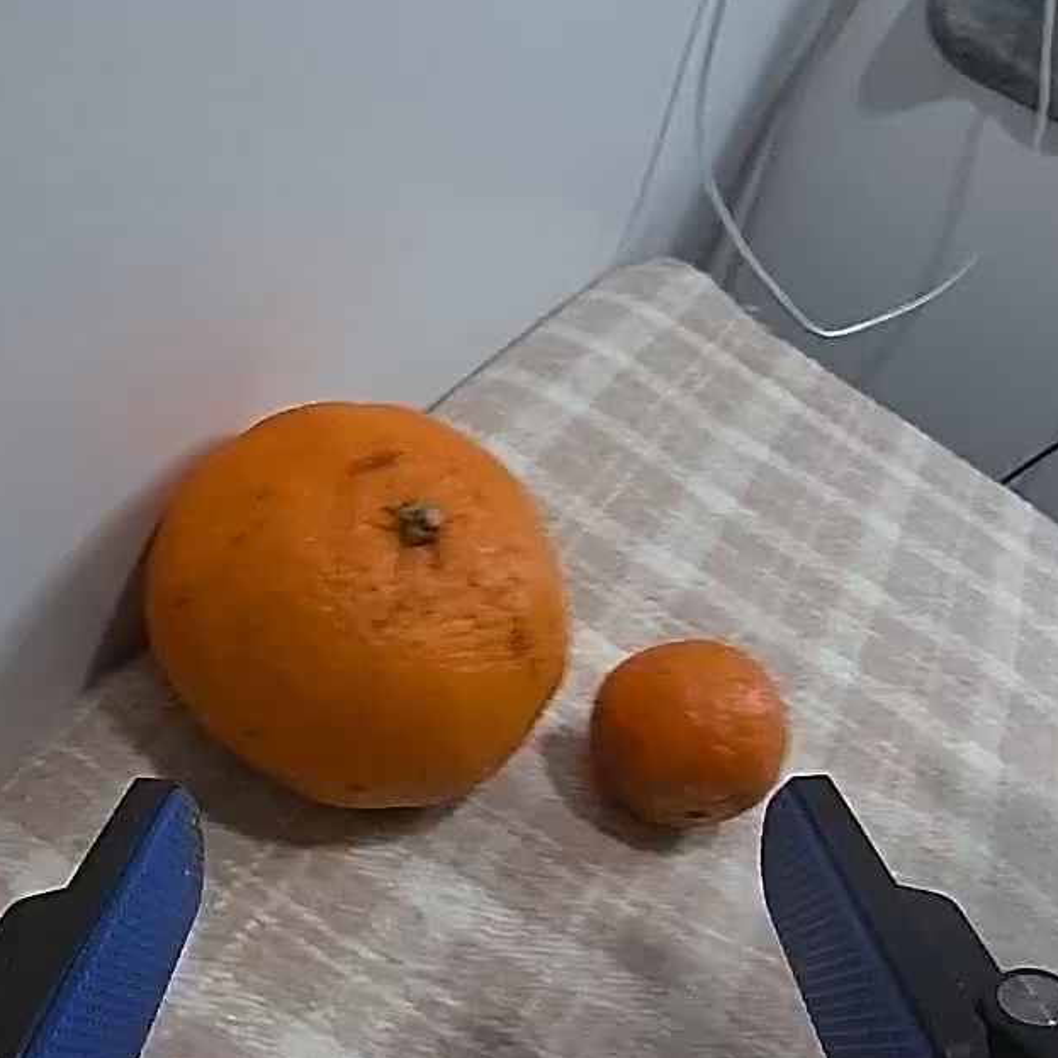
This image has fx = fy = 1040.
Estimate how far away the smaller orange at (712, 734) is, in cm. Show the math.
Actual size: about 3.8 cm
Opposite edges: (590, 734), (787, 734)
Size in the image = 787 - 590 = 197 px
Depth = focal length * actual size / size in the image = 1040 * 3.8 / 197 = 20.1 cm
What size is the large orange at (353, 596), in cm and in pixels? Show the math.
Actual size: about 6.9 cm
Opposite edges: (183, 482), (535, 717)
Size in the image = sqrt((535 - 183)^2 + (717 - 482)^2) = 423 px
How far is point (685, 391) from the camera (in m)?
0.328
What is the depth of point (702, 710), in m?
0.186
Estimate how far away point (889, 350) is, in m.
0.540
